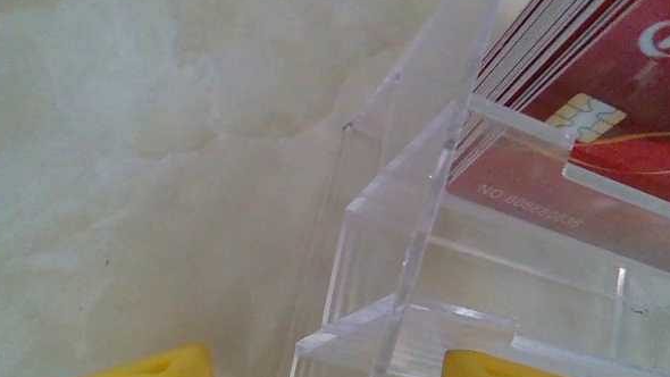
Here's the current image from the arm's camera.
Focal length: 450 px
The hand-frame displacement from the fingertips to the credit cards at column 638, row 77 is 5 centimeters to the right, 6 centimeters up and 0 centimeters forward.
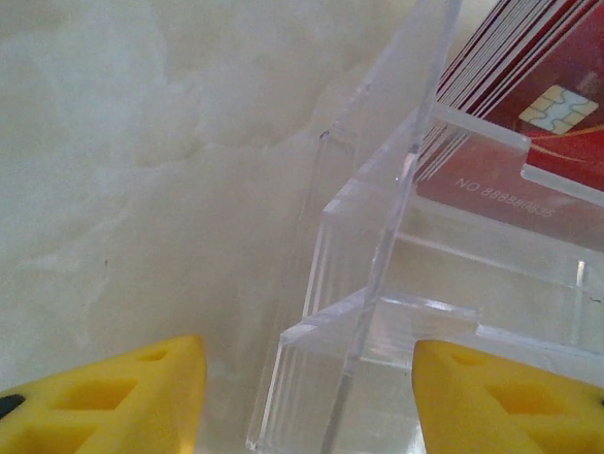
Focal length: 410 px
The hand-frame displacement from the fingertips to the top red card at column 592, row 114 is 5 centimeters to the right, 6 centimeters up and 0 centimeters forward.
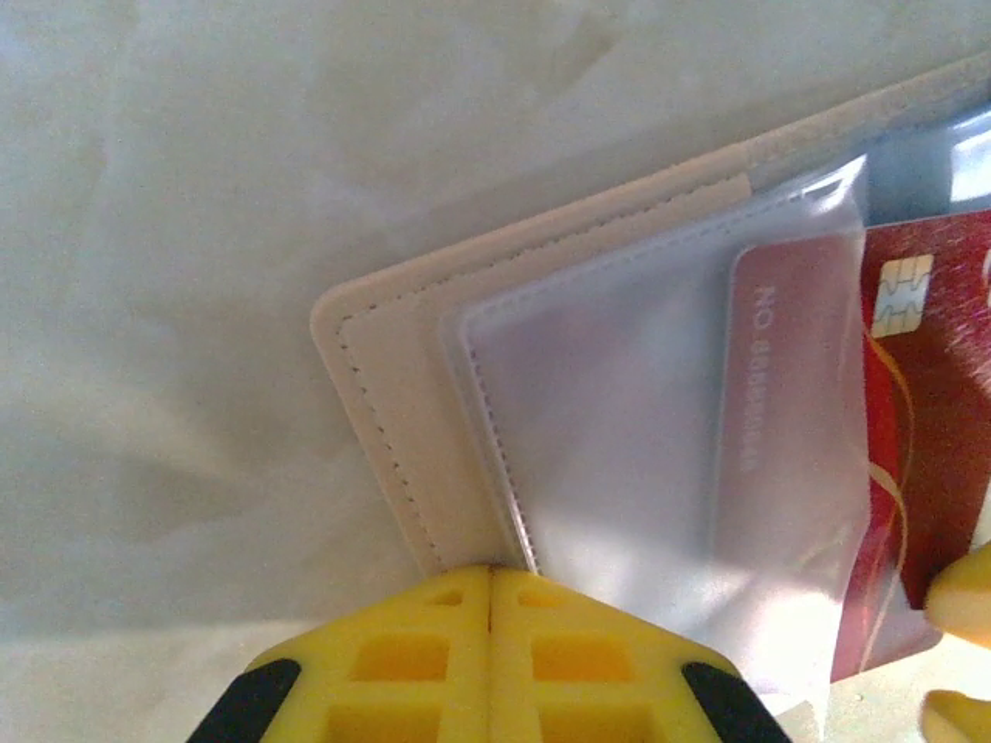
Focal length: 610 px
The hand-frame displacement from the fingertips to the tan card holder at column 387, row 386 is 1 centimeter to the left, 4 centimeters up and 0 centimeters forward.
